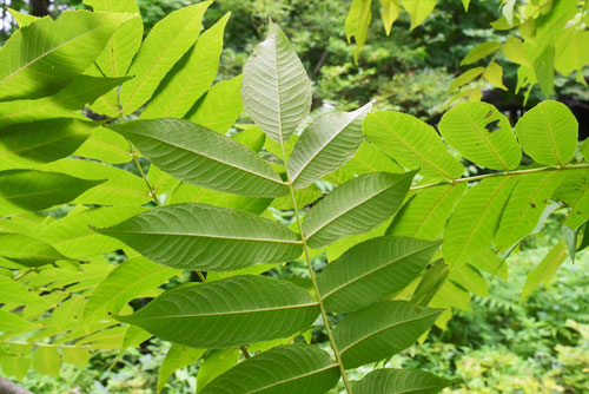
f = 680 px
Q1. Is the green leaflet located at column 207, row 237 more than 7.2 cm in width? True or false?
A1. false

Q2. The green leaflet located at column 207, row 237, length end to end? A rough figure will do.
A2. 11 cm

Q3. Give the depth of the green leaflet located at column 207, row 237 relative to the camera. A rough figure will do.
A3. 35 cm

